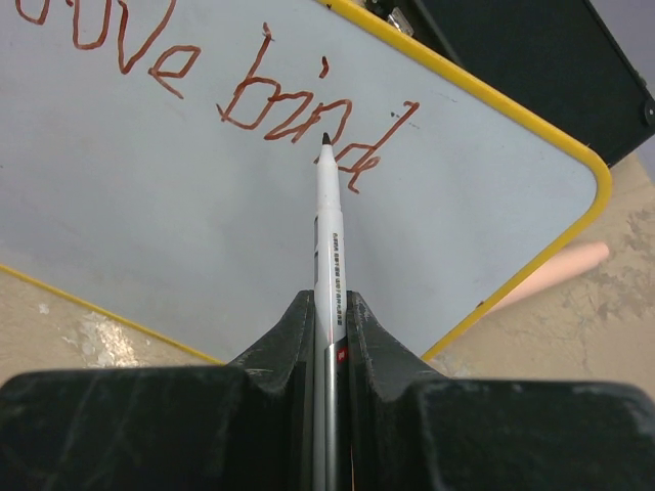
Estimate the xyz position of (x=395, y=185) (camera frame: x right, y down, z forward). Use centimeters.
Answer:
(3.1, -3.4, 20.8)

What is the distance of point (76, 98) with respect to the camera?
204 mm

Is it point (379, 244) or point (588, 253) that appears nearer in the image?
point (379, 244)

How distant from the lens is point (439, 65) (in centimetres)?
16.9

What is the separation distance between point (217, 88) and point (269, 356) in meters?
0.151

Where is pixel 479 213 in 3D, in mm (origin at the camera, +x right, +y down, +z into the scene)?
(76, -20, 211)

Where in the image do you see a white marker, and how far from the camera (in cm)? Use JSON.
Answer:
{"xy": [329, 225], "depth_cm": 13.1}

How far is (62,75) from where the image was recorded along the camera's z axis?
0.197 meters

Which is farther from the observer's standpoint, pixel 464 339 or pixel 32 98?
pixel 464 339

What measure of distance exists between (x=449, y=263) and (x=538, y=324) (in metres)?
0.245

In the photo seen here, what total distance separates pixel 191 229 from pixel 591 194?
221 millimetres

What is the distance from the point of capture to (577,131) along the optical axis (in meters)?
0.395

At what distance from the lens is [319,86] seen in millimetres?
183

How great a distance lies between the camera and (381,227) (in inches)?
8.86

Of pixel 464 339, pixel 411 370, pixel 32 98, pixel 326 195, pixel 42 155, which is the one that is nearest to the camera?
pixel 411 370

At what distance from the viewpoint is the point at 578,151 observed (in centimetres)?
18.3

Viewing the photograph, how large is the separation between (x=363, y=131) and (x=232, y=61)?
6.8 cm

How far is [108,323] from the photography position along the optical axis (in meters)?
0.318
